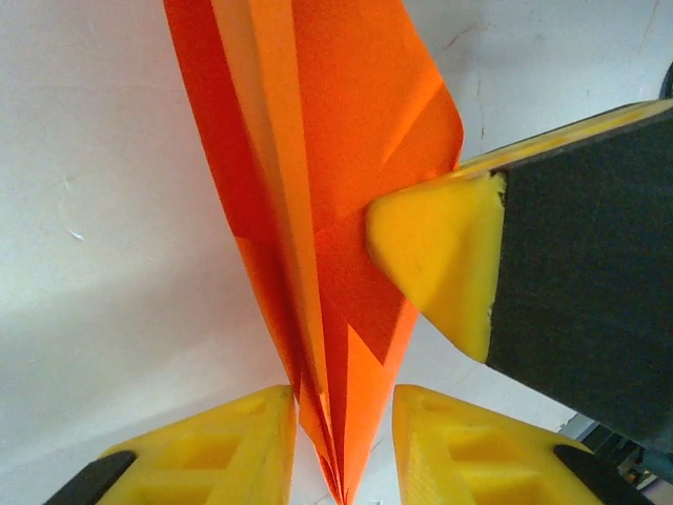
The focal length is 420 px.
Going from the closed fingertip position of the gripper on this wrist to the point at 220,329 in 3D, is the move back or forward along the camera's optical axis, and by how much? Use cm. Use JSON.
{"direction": "forward", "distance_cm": 1.8}

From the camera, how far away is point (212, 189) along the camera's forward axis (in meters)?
0.101

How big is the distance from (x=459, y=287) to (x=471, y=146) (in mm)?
94

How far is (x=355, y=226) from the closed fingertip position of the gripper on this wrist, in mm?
41

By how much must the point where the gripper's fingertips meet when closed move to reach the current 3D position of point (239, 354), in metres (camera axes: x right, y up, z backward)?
(-0.029, 0.006, -0.023)

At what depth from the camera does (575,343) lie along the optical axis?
0.068m

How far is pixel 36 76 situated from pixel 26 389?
65 millimetres

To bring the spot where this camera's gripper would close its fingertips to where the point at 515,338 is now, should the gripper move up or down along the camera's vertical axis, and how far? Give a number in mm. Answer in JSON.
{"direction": "up", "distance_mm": 20}

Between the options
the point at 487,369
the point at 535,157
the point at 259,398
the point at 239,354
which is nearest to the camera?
the point at 535,157

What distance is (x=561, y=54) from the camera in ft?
0.554

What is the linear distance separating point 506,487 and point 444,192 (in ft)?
0.153

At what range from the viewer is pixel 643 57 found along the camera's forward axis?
209mm

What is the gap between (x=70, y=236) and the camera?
8.7 centimetres

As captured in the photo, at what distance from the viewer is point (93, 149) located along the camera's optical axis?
0.086 meters

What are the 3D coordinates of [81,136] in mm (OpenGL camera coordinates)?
(-52, 24, -84)

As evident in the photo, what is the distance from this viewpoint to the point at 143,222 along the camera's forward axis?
0.094m

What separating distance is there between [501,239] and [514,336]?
0.058 feet

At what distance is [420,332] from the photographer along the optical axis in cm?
16.0

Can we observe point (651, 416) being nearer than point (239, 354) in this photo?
Yes

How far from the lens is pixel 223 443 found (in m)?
0.072

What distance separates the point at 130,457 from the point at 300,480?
0.311ft

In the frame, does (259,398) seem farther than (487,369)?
No

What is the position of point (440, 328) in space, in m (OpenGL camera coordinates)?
(0.020, -0.015, -0.079)

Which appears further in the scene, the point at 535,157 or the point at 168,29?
the point at 168,29

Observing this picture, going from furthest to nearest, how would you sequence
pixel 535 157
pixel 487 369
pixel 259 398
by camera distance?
pixel 487 369 > pixel 259 398 > pixel 535 157

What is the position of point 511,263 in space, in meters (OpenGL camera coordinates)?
(0.029, -0.002, -0.069)
